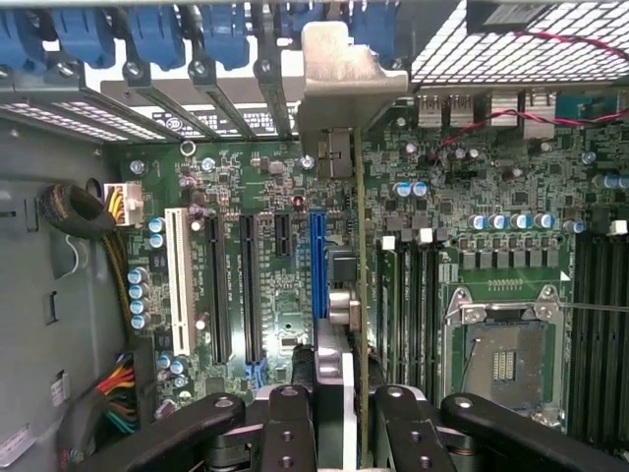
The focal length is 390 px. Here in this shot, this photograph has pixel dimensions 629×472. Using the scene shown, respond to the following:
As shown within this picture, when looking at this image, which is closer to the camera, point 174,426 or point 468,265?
point 174,426

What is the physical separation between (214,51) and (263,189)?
12.3cm

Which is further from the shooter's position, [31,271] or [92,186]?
[92,186]

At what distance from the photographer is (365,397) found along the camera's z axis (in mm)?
109

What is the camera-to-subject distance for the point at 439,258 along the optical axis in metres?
0.236

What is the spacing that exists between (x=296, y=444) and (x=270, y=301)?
6.24 inches

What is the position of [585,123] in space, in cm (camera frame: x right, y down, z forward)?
(15.9, -6.9, 22.4)

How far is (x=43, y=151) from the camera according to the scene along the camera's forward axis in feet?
0.563

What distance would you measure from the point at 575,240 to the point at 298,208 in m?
0.172

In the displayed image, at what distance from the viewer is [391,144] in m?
0.229

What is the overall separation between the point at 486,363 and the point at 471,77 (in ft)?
0.555

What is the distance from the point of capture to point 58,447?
173mm

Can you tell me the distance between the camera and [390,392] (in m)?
0.106

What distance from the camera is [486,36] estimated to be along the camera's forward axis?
0.135 metres

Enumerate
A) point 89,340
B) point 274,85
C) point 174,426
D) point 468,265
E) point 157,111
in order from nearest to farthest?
point 174,426
point 274,85
point 157,111
point 89,340
point 468,265

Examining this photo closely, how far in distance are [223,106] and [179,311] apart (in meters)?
0.125

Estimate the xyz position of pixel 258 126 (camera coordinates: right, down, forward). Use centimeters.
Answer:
(-2.7, -5.7, 19.2)

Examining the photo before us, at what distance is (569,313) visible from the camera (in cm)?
24.2

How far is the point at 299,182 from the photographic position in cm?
23.0

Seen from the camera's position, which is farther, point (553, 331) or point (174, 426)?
point (553, 331)

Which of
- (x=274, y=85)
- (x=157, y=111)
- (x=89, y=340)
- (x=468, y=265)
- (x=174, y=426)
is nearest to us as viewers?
(x=174, y=426)

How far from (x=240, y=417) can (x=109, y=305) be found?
0.531 feet

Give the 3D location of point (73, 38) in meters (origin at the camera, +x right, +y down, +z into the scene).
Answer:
(-0.066, -0.056, 0.105)
